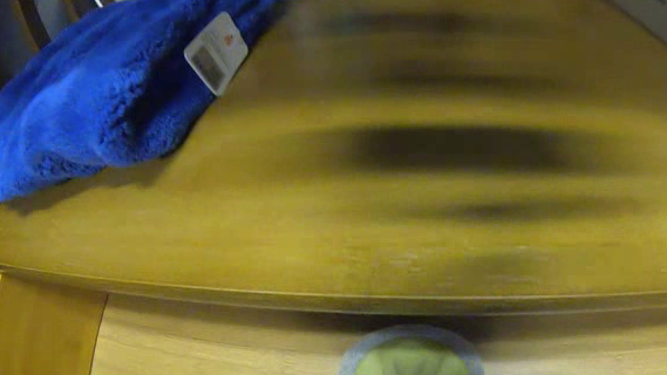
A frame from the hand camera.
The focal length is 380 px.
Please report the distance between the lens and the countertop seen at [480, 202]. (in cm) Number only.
10.8
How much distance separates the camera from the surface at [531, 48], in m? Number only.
0.172
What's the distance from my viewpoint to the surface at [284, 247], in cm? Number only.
11.4
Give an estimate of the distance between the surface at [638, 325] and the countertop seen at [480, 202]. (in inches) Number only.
6.9
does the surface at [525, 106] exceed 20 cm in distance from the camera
Nope.
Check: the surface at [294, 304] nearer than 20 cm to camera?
Yep.
